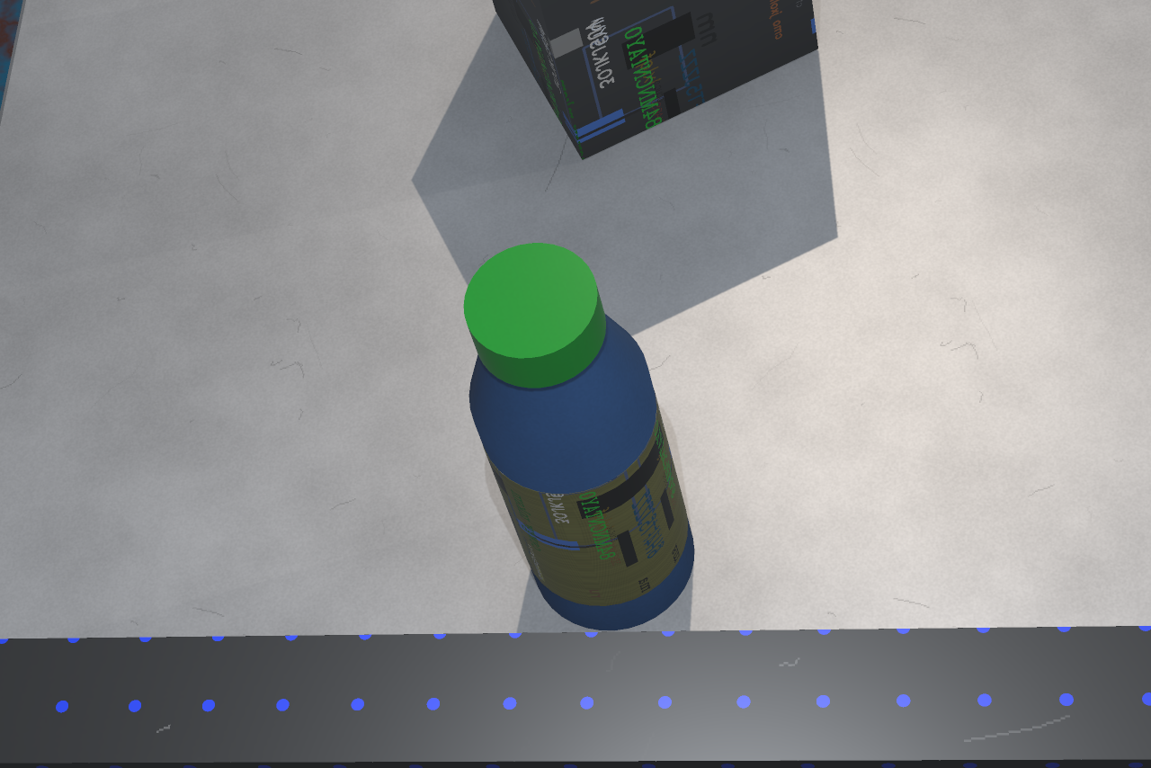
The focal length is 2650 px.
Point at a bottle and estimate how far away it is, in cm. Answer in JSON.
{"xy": [575, 440], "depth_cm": 60.2}
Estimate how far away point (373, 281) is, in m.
0.749
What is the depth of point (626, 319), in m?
0.729
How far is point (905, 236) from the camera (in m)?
0.729
